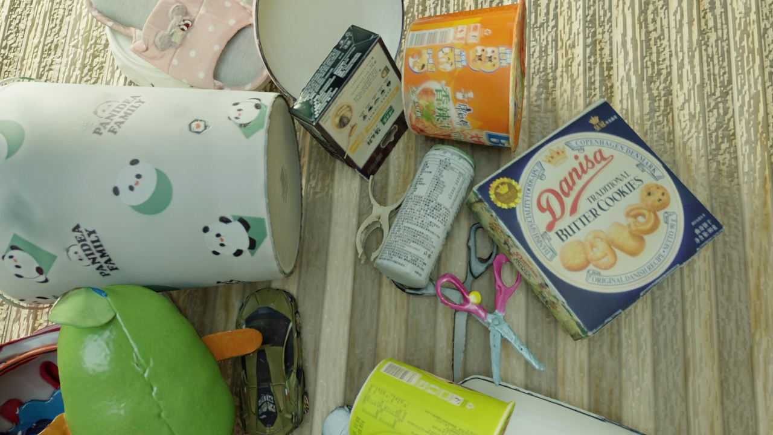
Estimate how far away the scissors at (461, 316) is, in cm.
57.5
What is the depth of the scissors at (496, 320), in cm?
55.2
